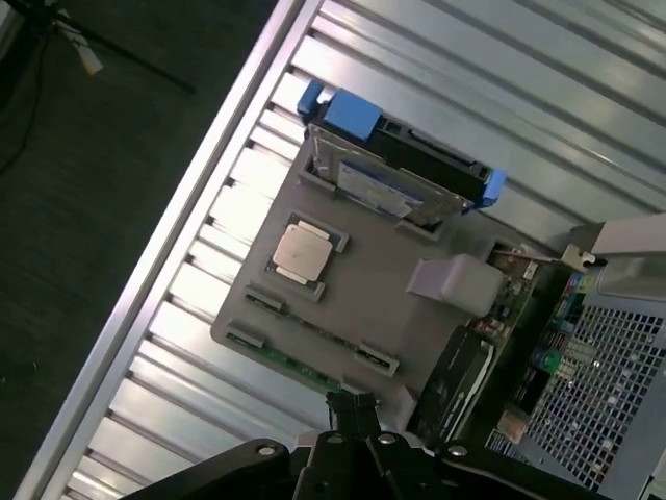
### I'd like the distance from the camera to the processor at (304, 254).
Around 35.4 centimeters.

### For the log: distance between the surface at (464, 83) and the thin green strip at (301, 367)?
Around 30.0 centimeters.

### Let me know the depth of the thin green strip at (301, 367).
Around 35.4 centimeters.

